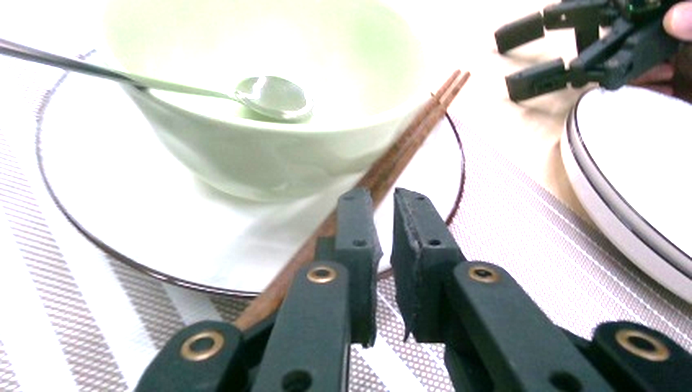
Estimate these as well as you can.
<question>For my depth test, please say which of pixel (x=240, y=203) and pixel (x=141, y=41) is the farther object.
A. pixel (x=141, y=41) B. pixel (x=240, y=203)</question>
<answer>B.</answer>
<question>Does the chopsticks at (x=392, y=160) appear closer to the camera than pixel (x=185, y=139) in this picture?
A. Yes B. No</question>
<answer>B.</answer>
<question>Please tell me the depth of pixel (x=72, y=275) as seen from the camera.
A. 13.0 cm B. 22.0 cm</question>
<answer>A.</answer>
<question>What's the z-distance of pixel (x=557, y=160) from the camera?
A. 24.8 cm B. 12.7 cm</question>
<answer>A.</answer>
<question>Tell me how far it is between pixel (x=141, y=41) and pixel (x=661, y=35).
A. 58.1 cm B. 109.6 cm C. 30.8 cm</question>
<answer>C.</answer>
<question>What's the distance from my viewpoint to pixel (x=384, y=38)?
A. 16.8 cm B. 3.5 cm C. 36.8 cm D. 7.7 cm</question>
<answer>A.</answer>
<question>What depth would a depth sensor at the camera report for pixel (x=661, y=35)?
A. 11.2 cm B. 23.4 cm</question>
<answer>B.</answer>
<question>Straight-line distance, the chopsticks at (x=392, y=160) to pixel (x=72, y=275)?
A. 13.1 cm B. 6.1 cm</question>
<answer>A.</answer>
